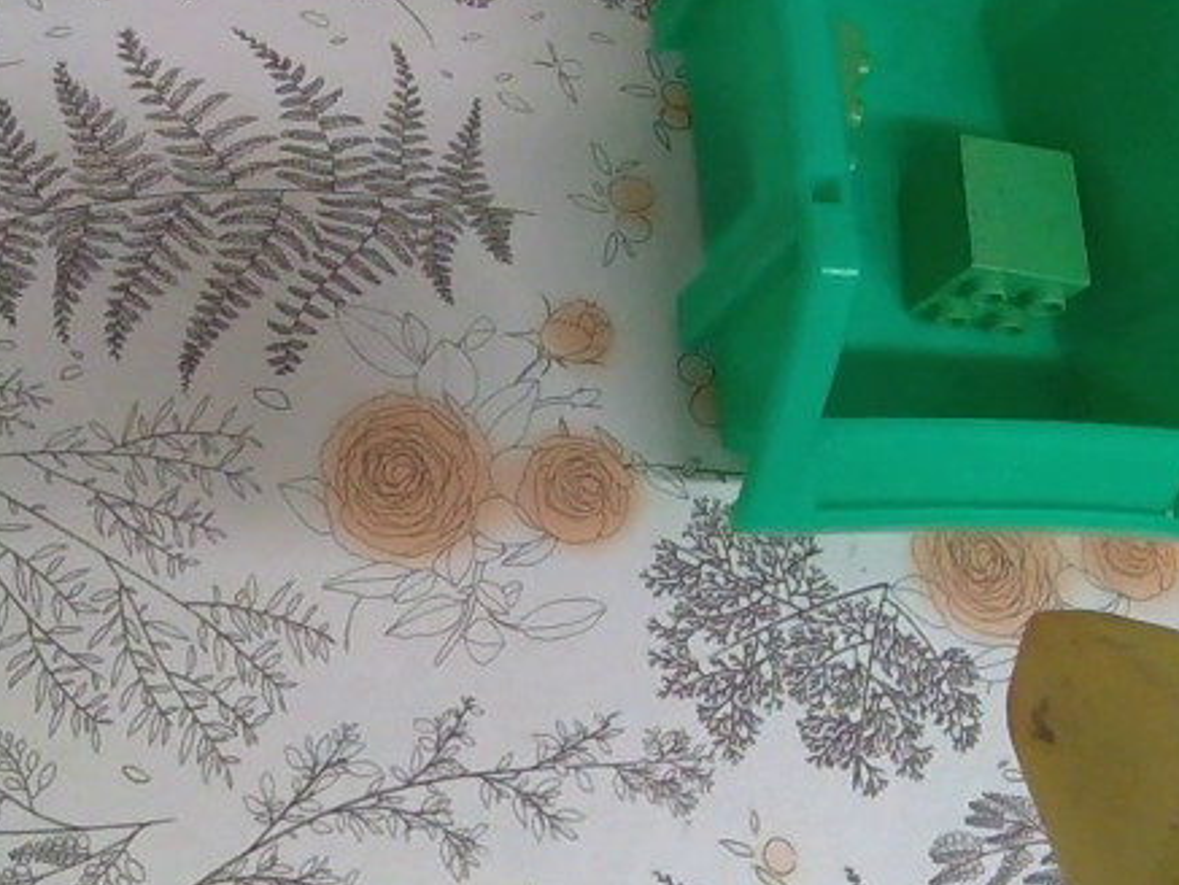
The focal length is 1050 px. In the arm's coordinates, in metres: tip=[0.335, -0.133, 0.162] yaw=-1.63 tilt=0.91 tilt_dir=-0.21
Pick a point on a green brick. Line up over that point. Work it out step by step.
Green brick: pixel (988, 233)
Where the gripper would land: (354, 743)
Offset right in the image ~ 0.150 m
Offset up in the image ~ 0.114 m
Image right, in the arm's axes = (cos(yaw), sin(yaw)) = (cos(-1.63), sin(-1.63)) = (-0.059, -0.998)
Image up, in the arm's axes = (-sin(yaw), cos(yaw)) = (0.998, -0.059)
Move = offset right * image right + offset up * image up = 0.150 * (-0.059, -0.998) + 0.114 * (0.998, -0.059) = (0.105, -0.156) m
Target = tip + move = (0.335, -0.133) + (0.105, -0.156) = (0.440, -0.289) m
Distance to move = sqrt(0.105**2 + (-0.156)**2) = 0.188 m
Already lined up (within 0.02 m)? 0.188 >= 0.02, so no
